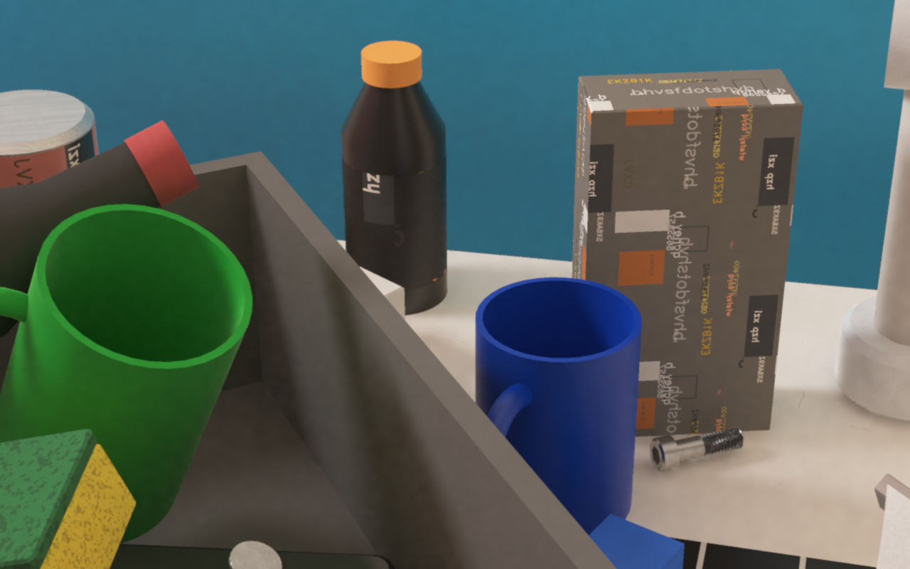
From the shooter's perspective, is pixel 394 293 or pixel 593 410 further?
pixel 394 293

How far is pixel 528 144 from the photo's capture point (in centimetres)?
108.0

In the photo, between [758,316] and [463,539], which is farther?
[758,316]

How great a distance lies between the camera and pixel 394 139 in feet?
2.760

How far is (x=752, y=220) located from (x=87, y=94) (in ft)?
1.802

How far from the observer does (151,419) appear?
0.612 meters

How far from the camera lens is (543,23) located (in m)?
1.038

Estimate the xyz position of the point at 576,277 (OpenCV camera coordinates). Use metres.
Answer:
(0.056, -0.003, 0.773)

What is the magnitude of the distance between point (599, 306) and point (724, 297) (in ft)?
0.208

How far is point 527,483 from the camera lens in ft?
1.833

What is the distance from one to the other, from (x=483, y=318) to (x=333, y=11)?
40.7 centimetres

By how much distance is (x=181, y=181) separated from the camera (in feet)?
2.173

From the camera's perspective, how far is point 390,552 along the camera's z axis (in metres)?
0.695

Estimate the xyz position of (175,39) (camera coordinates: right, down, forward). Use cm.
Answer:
(-18.1, -15.8, 109.5)

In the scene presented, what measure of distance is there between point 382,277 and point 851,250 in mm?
347

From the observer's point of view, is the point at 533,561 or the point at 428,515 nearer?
the point at 533,561

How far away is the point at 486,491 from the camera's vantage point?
22.78 inches
